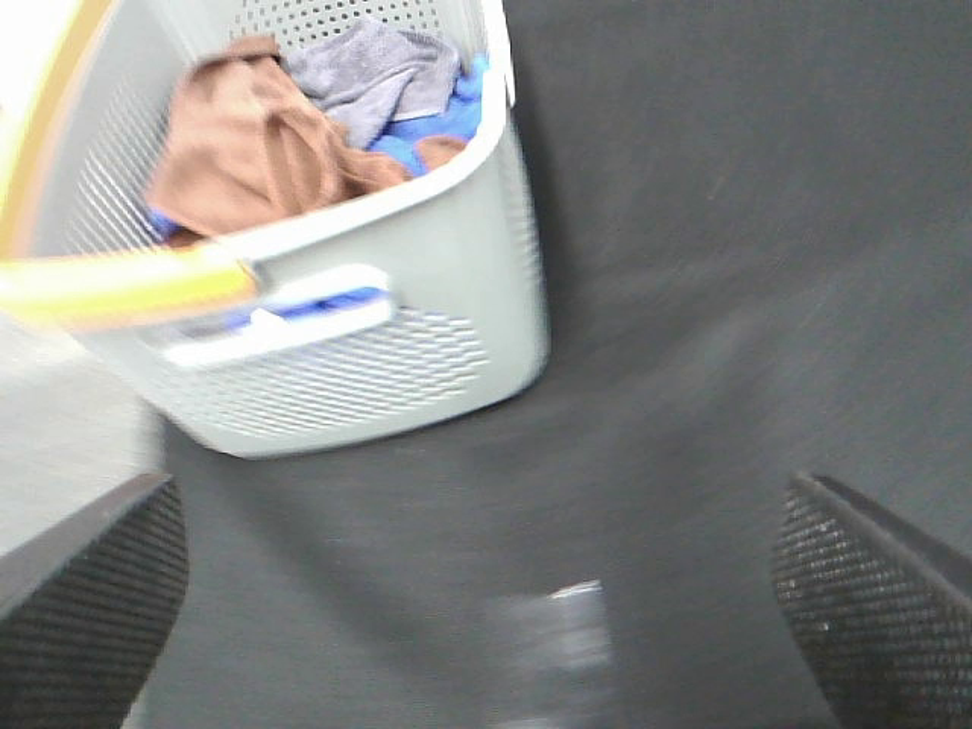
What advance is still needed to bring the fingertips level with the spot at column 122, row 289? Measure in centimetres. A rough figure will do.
20 centimetres.
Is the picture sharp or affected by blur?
Affected by motion blur
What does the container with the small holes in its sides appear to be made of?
Plastic
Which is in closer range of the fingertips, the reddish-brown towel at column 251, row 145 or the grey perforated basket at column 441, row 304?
The grey perforated basket.
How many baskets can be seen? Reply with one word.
One
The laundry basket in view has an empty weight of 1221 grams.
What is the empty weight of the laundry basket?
The laundry basket weighs 1221 grams when empty.
